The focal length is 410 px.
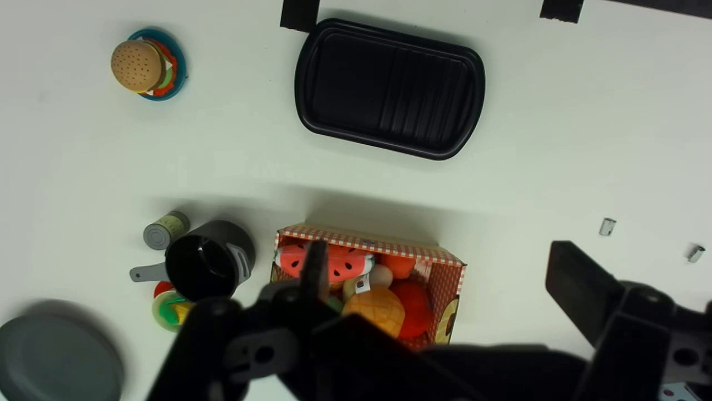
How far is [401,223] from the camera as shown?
2.083 ft

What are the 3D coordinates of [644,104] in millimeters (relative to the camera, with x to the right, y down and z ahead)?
(394, -133, 560)

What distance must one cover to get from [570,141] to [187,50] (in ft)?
1.844

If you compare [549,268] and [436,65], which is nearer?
[549,268]

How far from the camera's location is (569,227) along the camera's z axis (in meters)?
0.616

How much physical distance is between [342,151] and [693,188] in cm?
50.8

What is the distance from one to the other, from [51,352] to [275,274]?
0.503 metres

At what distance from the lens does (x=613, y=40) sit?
541 millimetres

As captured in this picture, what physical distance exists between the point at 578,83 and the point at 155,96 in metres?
0.591

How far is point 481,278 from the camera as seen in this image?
65.1 centimetres

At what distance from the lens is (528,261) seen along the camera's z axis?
0.637 metres

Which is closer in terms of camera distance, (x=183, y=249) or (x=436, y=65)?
(x=436, y=65)

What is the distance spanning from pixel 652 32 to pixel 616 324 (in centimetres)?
60.3

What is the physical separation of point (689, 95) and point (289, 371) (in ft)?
2.194

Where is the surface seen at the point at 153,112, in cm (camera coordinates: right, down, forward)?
(-30.7, -13.4, 61.4)

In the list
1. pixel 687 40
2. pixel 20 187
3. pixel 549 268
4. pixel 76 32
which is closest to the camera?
pixel 549 268

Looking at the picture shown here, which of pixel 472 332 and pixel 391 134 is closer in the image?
pixel 391 134

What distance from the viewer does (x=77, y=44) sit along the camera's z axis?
594 millimetres

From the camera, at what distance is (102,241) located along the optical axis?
2.250 ft

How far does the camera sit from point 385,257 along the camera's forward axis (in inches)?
23.61

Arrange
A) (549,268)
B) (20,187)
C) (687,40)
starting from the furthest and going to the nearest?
(20,187)
(687,40)
(549,268)

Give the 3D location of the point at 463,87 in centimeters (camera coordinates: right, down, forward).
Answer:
(14.7, -15.7, 56.6)

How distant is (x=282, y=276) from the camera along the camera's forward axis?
1.961ft
